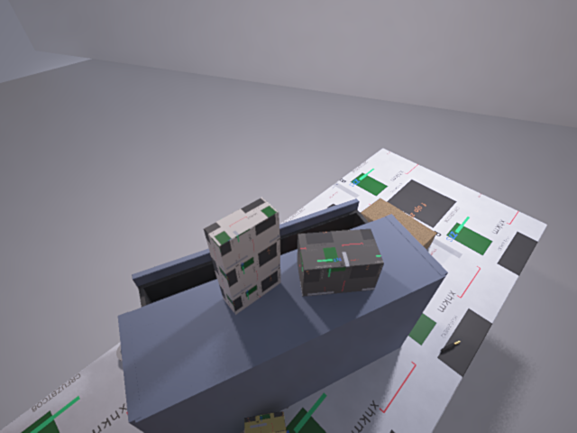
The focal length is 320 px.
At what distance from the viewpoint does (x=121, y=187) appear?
2313 mm

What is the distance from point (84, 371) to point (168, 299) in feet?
1.339

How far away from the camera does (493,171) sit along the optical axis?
2.450 m

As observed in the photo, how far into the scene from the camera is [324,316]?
0.495 m

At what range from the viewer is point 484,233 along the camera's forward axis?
1021mm

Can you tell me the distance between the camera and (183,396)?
0.417 metres

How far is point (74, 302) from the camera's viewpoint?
1.669 m

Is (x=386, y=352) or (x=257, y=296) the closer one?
(x=257, y=296)

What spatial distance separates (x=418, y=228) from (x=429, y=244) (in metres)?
0.063

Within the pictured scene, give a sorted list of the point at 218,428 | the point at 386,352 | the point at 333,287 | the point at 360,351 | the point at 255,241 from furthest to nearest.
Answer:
the point at 386,352 > the point at 360,351 > the point at 218,428 > the point at 333,287 > the point at 255,241

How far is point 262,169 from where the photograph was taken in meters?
2.466

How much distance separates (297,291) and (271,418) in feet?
0.844

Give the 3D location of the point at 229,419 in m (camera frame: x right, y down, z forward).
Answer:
(-0.103, 0.356, 0.557)

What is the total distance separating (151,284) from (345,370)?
1.432 ft

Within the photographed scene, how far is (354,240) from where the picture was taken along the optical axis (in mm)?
504

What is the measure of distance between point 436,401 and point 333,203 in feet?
2.051

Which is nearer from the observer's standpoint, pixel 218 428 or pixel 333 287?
pixel 333 287

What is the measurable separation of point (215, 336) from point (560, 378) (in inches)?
67.30

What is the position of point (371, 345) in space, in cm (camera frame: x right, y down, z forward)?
(16.8, 26.1, 64.2)

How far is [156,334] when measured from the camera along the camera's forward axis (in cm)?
47.5

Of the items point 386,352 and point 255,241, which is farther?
point 386,352

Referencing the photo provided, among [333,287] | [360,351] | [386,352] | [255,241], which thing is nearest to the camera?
[255,241]

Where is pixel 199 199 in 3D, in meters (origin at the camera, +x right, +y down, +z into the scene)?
(-0.620, -0.116, 2.222)
